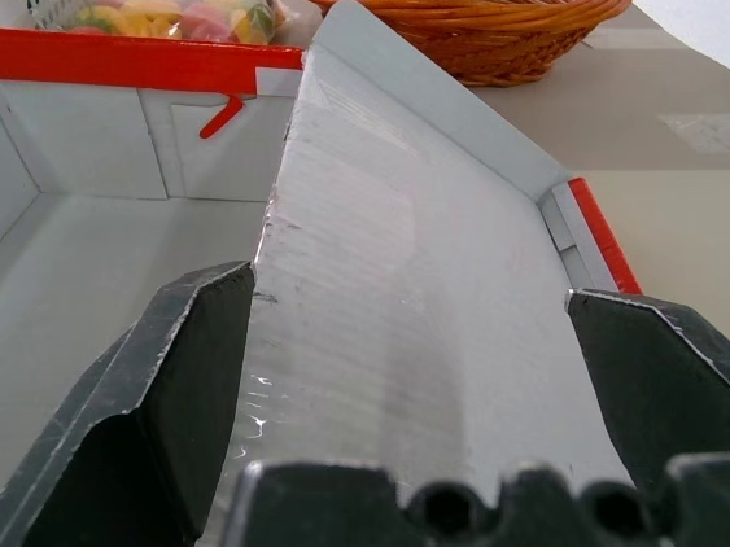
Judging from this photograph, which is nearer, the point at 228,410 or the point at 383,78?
the point at 228,410

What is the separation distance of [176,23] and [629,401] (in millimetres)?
320

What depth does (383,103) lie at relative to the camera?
21.3 centimetres

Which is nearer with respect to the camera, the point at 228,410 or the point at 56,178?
the point at 228,410

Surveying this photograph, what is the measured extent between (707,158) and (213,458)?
1.179 ft

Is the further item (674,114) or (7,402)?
(674,114)

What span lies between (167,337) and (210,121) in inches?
7.43

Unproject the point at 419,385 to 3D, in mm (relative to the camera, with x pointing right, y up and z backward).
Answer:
(13, -27, -121)

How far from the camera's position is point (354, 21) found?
0.20 meters

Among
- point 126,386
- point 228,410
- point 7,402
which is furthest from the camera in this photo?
point 7,402

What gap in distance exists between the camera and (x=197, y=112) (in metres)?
0.23

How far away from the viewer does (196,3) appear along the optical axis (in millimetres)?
320

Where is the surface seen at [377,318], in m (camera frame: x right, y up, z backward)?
(0.003, -0.011, -0.127)

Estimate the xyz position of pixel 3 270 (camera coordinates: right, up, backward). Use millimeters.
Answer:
(-152, 1, -216)

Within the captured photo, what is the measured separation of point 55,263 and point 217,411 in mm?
183

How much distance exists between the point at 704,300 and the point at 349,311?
0.544 ft

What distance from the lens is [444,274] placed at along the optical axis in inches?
6.10

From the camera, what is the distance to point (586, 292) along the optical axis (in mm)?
95

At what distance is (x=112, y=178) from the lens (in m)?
0.25

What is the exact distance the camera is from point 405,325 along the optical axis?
13.1cm

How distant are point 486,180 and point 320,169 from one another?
0.11m

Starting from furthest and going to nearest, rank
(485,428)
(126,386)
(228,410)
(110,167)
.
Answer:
(110,167) > (485,428) > (228,410) > (126,386)

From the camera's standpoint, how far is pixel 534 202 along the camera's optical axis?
9.83 inches
